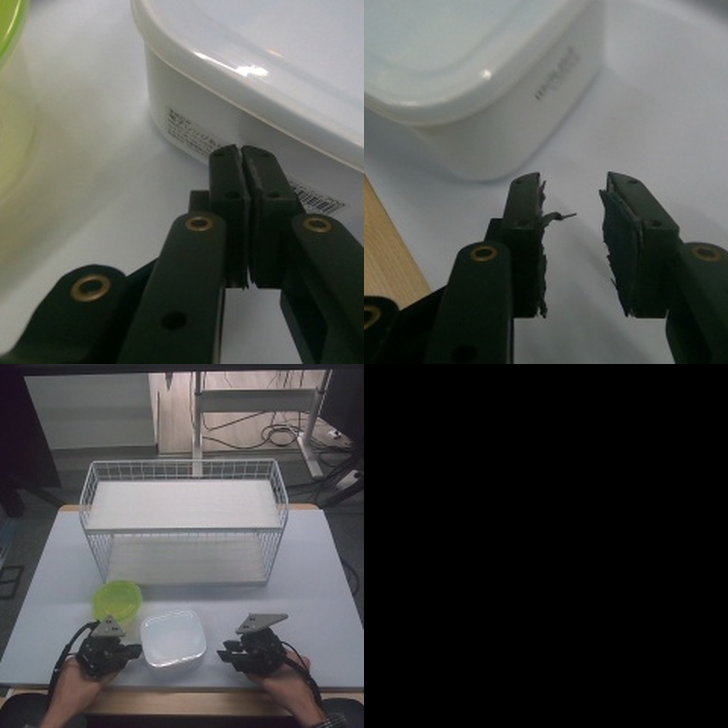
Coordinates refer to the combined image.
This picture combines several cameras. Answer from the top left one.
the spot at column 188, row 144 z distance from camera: 13.3 centimeters
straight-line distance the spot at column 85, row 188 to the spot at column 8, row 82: 6.1 centimeters
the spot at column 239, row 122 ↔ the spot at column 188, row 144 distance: 3.8 centimeters
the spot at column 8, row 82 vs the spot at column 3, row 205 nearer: The spot at column 3, row 205
